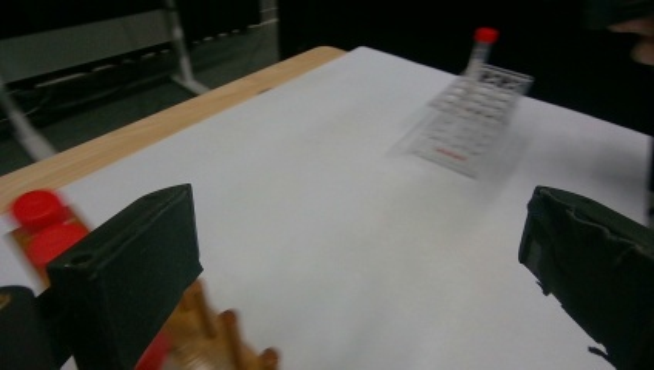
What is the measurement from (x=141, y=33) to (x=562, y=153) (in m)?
1.773

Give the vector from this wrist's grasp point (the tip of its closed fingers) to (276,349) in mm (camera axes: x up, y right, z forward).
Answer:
(-109, -45, 124)

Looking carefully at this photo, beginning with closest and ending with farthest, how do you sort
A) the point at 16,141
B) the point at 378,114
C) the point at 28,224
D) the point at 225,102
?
the point at 28,224
the point at 378,114
the point at 225,102
the point at 16,141

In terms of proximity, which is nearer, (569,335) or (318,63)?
(569,335)

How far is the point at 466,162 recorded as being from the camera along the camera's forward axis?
0.409 m

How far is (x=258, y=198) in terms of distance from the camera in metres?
0.350

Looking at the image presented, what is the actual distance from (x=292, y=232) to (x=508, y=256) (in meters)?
0.201

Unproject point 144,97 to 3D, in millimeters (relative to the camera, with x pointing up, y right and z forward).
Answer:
(450, -935, 1705)

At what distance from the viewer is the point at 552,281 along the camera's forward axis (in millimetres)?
77

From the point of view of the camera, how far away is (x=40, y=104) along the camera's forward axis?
155.7cm

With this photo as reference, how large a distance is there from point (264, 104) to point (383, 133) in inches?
7.12

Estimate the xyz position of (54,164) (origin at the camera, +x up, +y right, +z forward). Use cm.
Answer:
(2.6, -33.0, 40.3)

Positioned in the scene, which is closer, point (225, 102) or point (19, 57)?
point (225, 102)

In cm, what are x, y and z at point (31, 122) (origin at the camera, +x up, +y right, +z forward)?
(28.6, -133.3, 150.0)

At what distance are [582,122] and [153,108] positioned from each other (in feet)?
5.562

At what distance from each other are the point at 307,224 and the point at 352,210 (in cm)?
5.0

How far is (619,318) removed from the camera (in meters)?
0.062

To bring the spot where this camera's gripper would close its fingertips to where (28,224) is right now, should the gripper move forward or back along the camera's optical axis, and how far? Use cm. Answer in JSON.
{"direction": "forward", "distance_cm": 3.5}

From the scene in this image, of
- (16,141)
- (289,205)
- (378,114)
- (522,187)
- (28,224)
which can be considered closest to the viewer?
(28,224)

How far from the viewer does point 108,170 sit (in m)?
0.371

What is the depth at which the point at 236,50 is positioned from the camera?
2253 mm

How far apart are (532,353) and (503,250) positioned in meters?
0.095

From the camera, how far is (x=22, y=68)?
4.315ft

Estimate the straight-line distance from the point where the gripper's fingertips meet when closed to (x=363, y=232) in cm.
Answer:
21.4

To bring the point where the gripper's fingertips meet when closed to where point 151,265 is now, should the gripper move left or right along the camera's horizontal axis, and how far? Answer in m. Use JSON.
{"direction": "left", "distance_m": 0.047}

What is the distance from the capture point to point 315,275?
0.284m

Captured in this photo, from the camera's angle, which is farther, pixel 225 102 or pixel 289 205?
pixel 225 102
